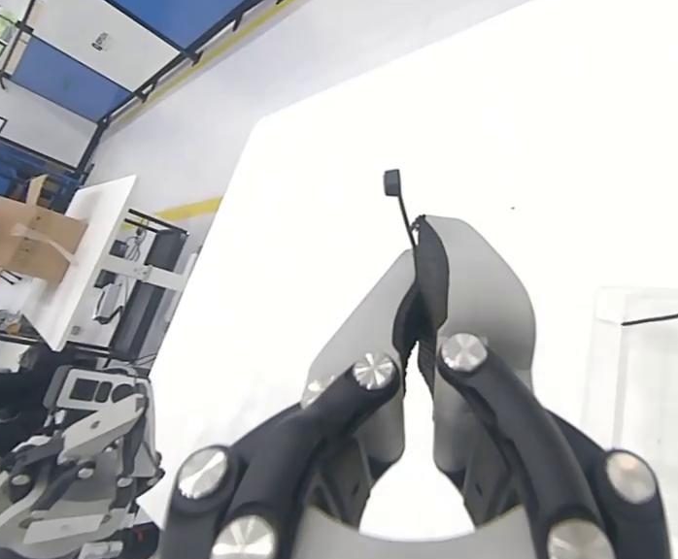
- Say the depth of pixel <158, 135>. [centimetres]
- 372.3 cm
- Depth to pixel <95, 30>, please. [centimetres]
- 370.1 cm
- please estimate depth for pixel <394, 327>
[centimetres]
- 9.7 cm
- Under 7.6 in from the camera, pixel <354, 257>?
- no
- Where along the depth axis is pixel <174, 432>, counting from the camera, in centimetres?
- 60.3 cm
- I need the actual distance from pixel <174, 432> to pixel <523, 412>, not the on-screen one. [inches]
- 23.6 in
